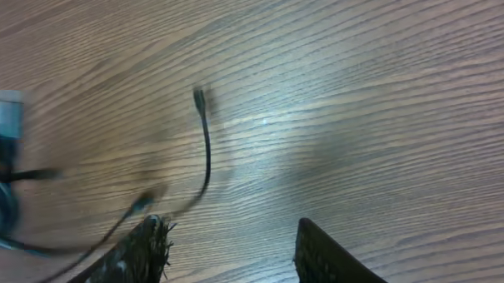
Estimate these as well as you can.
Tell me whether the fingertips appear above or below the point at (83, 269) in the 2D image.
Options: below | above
above

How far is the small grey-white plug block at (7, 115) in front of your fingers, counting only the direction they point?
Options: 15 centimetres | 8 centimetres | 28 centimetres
28 centimetres

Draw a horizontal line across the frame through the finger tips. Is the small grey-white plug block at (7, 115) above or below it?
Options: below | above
above

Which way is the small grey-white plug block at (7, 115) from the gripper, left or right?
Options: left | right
left

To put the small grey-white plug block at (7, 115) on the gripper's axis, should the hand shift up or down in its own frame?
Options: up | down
down

